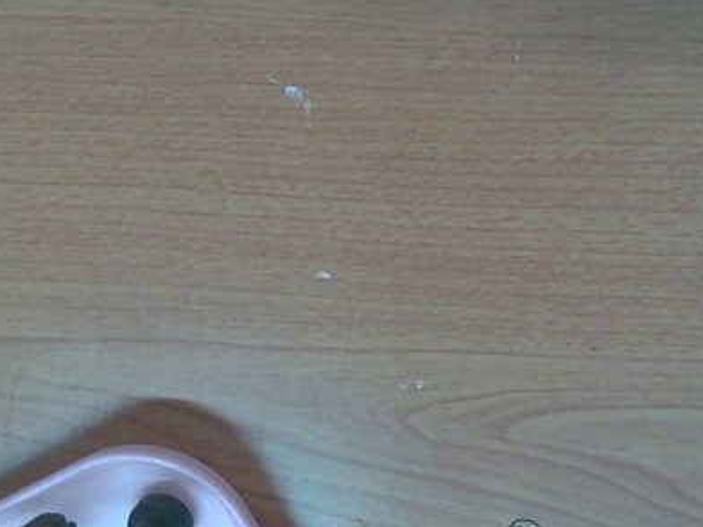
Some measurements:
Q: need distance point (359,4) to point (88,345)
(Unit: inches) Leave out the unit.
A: 4.6
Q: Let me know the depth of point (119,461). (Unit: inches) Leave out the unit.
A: 7.3
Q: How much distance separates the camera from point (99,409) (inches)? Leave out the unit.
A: 7.8
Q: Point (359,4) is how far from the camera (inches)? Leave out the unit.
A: 6.9
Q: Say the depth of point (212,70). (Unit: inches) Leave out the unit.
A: 7.1
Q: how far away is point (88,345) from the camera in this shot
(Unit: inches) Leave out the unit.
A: 7.6
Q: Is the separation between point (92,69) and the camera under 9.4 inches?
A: Yes.
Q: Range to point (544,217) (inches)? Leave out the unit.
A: 7.2
